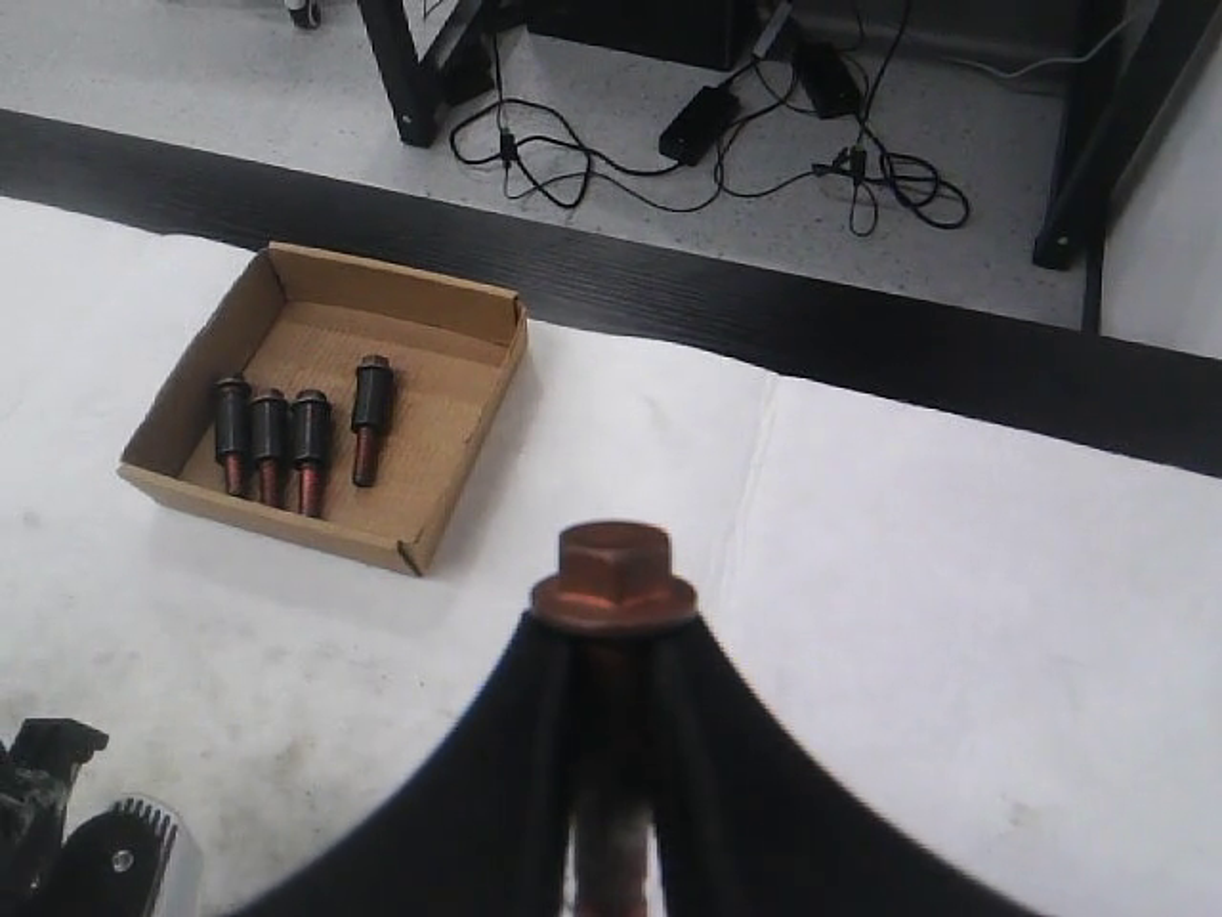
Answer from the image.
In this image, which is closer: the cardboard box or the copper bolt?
the copper bolt
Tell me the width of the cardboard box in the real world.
6.6 inches
